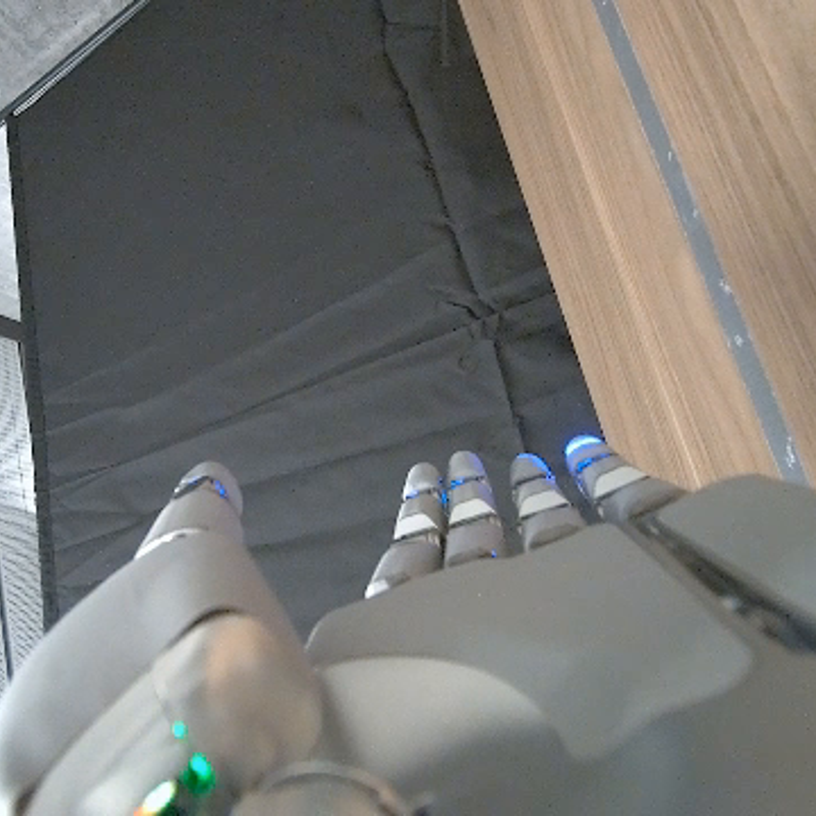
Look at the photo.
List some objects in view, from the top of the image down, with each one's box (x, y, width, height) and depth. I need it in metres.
- brown wooden panel: [462, 0, 313, 485], 0.317 m
- black fabric curtain: [11, 0, 587, 632], 0.733 m

